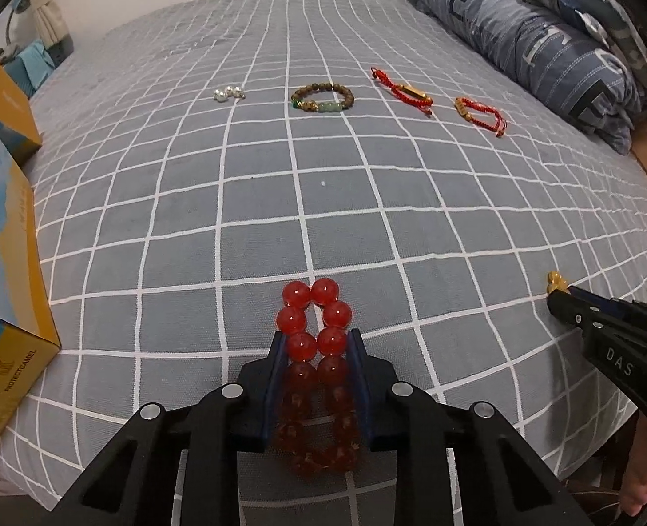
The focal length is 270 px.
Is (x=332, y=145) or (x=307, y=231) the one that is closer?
(x=307, y=231)

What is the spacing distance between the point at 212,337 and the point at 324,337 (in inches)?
2.13

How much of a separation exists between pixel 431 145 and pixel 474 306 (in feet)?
0.462

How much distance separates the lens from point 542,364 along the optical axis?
0.117 metres

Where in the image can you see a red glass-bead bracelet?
[314, 321]

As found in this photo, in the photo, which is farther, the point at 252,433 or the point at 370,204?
the point at 370,204

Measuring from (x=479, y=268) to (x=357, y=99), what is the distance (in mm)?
197

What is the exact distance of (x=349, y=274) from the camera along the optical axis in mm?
143

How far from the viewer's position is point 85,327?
0.114 metres

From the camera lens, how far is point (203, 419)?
5.9 cm

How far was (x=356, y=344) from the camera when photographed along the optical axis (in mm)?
103

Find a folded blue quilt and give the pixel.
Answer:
[540,50]

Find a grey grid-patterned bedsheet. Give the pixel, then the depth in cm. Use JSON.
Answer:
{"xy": [363, 197], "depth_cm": 16.9}

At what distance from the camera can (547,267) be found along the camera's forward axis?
0.157 metres

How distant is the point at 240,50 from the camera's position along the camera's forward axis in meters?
0.341

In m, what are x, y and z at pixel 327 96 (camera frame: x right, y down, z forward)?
(0.005, -0.167, 0.237)

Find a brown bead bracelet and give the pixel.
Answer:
(323, 98)

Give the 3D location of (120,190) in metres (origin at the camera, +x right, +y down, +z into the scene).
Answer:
(-0.156, -0.058, 0.163)

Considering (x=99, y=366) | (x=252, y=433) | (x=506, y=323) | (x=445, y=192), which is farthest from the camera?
(x=445, y=192)

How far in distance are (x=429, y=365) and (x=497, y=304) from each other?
6.3cm

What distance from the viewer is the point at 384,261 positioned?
0.148m
